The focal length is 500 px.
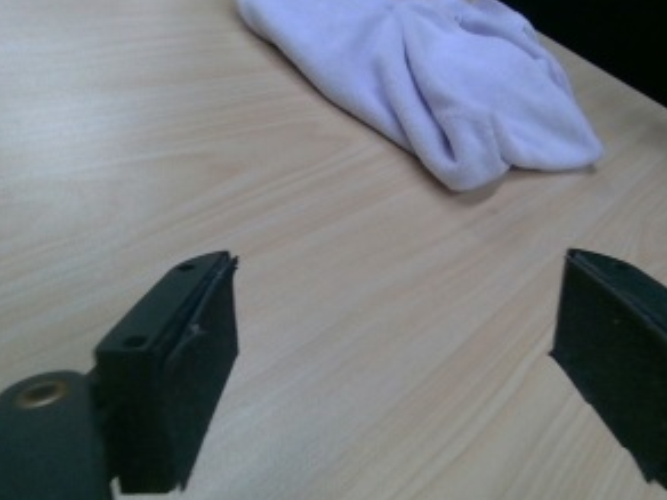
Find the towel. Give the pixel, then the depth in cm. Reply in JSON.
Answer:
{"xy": [437, 74], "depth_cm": 32.1}

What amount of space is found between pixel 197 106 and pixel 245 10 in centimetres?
12.2

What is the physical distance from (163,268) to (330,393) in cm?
8.5

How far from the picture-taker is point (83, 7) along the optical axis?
0.329 m

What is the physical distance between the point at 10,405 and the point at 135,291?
134 mm

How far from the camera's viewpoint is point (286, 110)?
0.319 m

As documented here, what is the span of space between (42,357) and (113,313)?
0.027m

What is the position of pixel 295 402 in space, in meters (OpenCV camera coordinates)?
(-0.013, 0.055, 0.179)

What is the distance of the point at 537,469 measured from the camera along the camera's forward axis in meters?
0.191

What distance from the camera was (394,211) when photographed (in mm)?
282

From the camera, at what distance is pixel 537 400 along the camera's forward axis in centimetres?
21.4

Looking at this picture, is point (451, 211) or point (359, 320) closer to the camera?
point (359, 320)

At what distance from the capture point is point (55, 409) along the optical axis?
0.062 metres

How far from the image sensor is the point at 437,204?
29.9 cm

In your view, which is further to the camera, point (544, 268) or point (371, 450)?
point (544, 268)

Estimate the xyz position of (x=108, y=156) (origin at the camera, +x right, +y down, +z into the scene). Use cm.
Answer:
(-10.7, -4.5, 23.9)

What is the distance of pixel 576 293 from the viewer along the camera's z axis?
0.091m

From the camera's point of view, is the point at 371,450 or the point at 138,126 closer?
the point at 371,450
